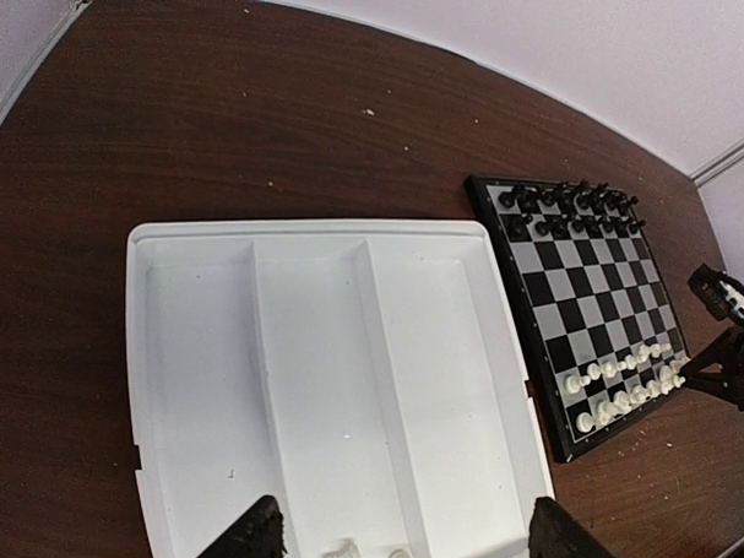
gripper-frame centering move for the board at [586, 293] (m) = 0.184 right, then 0.065 down
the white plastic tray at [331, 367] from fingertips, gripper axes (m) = 0.053 left, then 0.068 down, then 0.176 forward
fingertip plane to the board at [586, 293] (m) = 0.307
